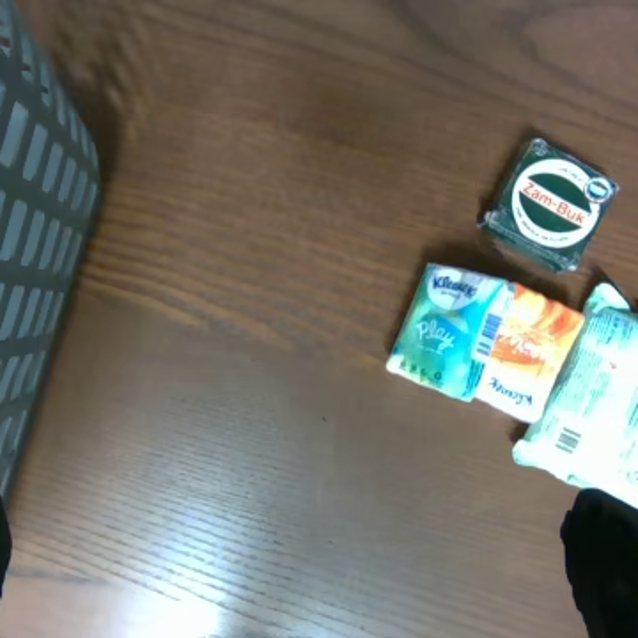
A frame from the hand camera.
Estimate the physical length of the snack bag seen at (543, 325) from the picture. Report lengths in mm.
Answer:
73 mm
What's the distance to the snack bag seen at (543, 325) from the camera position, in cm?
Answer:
35.1 cm
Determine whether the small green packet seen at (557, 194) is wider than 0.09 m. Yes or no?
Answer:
no
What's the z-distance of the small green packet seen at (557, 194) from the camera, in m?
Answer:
0.358 m
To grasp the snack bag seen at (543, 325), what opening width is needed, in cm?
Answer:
4.3 cm
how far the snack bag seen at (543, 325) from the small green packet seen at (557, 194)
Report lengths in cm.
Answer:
8.3 cm
